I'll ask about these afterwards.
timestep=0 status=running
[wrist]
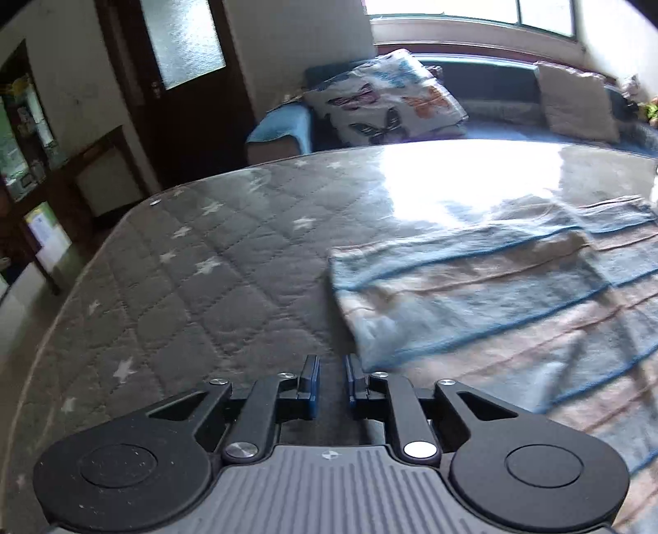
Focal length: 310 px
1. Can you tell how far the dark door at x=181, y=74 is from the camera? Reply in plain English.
That's 1.572 m.
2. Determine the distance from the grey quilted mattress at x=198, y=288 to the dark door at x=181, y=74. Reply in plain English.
2.226 m
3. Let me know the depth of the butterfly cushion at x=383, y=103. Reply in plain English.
Maybe 1.117 m.
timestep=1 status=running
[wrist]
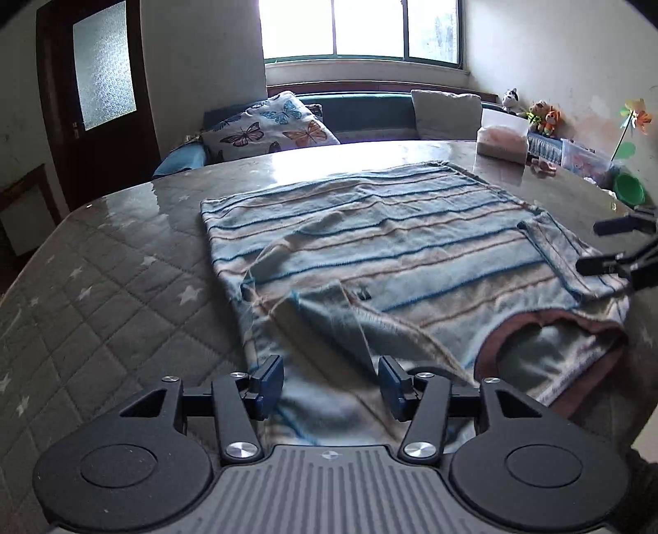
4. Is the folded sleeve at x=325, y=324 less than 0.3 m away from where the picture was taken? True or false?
True.
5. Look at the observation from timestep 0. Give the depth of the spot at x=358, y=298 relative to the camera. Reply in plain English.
Close to 0.199 m.
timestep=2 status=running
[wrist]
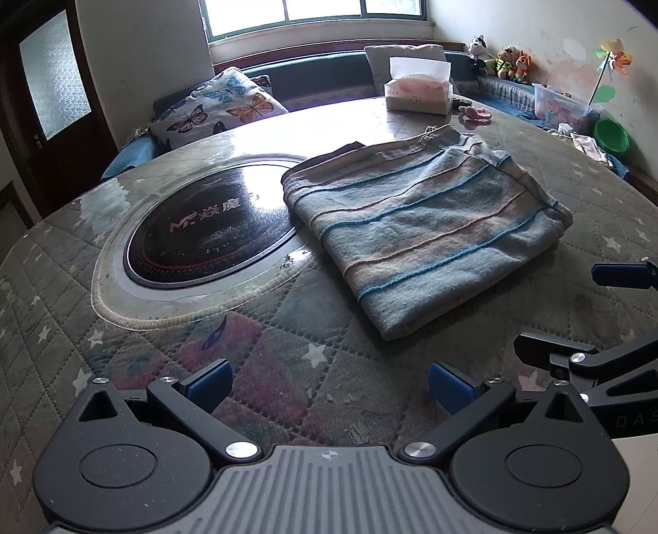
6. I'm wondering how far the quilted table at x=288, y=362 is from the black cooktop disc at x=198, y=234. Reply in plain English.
0.189 m
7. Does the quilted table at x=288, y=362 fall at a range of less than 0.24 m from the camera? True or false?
True.
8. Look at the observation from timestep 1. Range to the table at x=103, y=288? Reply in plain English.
Its depth is about 0.260 m.
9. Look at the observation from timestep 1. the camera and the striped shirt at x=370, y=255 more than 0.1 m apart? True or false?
True.
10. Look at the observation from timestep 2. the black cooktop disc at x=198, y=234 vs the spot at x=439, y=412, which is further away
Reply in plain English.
The black cooktop disc at x=198, y=234 is the farther one.
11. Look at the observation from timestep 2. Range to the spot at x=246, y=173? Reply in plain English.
Approximately 0.378 m.
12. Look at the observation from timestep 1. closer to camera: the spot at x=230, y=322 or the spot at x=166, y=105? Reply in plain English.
The nearer one is the spot at x=230, y=322.
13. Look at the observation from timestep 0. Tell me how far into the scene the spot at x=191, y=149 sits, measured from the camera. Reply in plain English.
The camera is 1.839 m from the spot at x=191, y=149.
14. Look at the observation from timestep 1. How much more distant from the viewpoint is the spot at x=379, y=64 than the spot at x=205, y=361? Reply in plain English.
1.942 m behind.
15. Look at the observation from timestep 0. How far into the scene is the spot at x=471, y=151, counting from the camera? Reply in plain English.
0.345 m from the camera.
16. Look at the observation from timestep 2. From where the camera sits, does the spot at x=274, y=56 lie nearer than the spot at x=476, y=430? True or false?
False.
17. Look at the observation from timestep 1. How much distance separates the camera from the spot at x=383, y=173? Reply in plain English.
Looks like 0.453 m.
